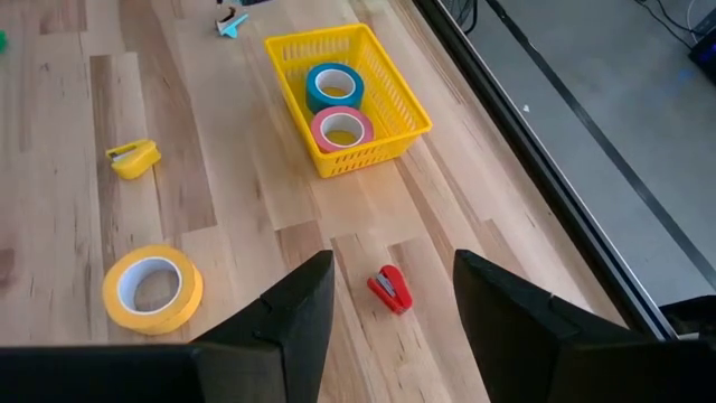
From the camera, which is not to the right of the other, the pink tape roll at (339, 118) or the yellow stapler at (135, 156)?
the yellow stapler
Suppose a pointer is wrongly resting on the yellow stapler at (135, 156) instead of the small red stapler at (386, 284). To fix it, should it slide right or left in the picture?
right
